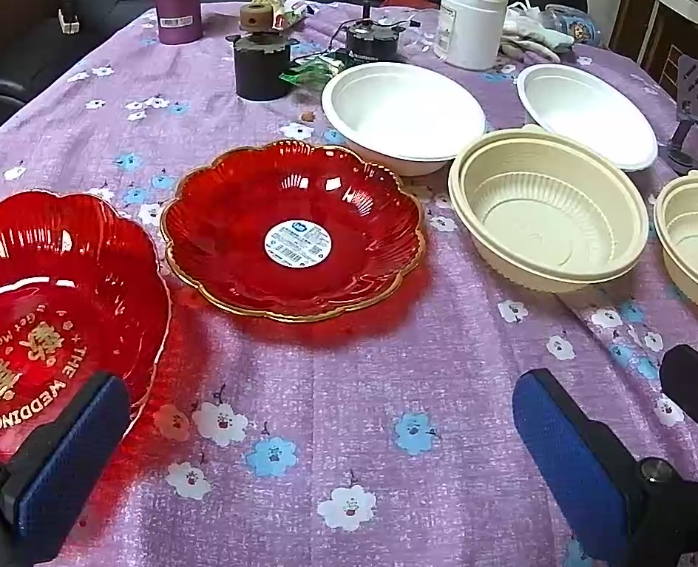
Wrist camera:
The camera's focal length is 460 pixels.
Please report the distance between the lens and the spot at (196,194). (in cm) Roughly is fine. 30 centimetres
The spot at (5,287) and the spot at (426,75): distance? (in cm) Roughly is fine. 38 centimetres
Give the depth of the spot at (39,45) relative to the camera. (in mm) 1093 millimetres
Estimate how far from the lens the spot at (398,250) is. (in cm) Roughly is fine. 28 centimetres
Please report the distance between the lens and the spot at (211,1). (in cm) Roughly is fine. 128 centimetres
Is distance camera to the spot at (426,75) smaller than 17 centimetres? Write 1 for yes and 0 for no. 0
